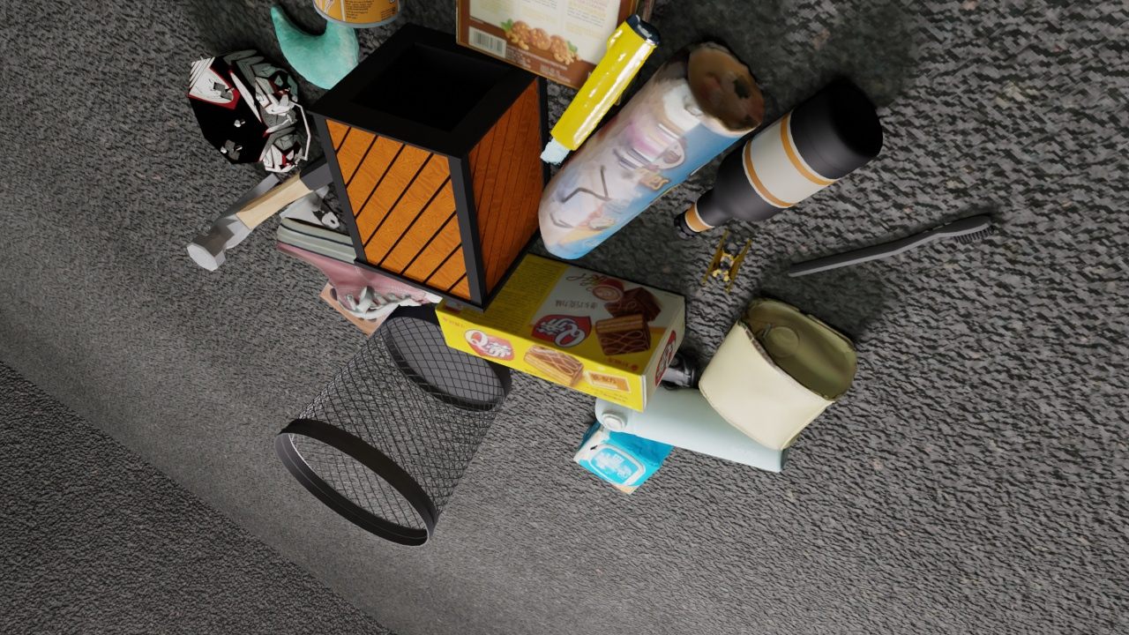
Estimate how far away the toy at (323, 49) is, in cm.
74.9
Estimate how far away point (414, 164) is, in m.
0.638
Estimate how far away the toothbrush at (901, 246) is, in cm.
63.6
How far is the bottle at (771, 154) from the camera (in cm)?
61.2
